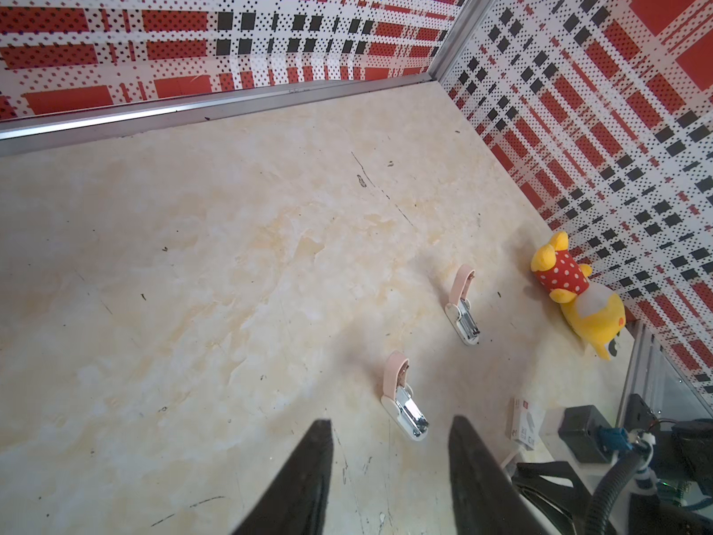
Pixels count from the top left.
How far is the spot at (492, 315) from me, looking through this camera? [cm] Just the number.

45.8

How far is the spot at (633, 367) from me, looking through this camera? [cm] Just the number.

54.9

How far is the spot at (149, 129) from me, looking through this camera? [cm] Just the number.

37.3

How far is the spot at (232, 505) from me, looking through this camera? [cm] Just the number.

26.4

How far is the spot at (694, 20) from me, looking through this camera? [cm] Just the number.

40.7

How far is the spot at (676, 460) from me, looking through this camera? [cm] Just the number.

37.3

